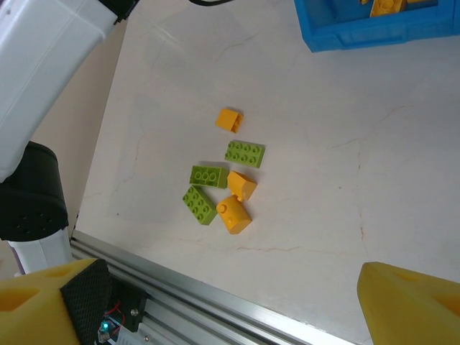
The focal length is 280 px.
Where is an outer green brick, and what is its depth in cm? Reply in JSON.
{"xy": [210, 176], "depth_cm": 44.7}
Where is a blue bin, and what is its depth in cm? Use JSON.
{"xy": [334, 28], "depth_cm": 33.1}
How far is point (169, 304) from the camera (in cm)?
47.4
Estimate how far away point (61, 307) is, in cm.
7.0
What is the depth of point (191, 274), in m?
0.454
